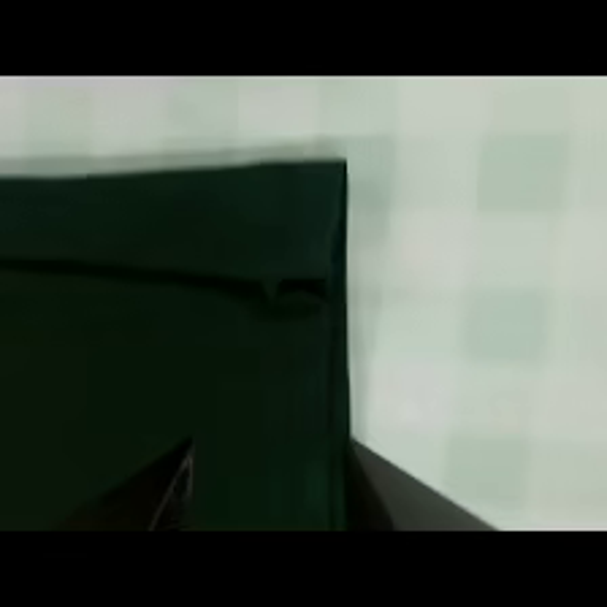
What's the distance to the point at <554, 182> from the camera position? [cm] 29.1 cm
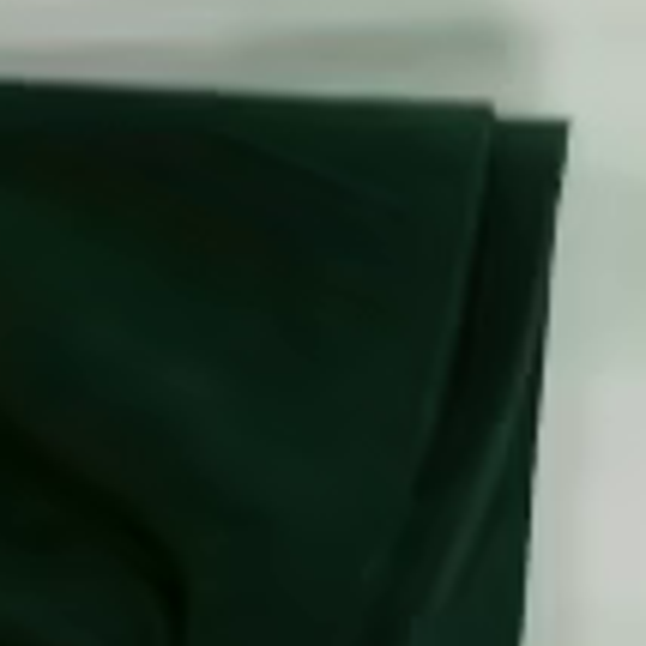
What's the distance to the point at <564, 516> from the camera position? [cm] 22.4 cm
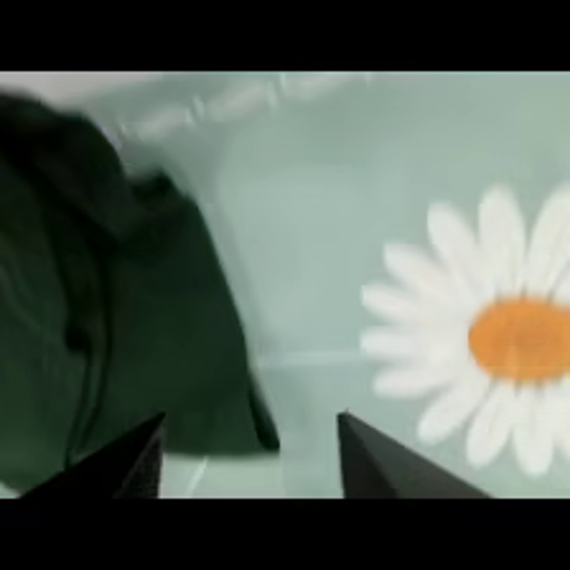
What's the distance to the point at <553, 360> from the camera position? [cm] 21.0 cm
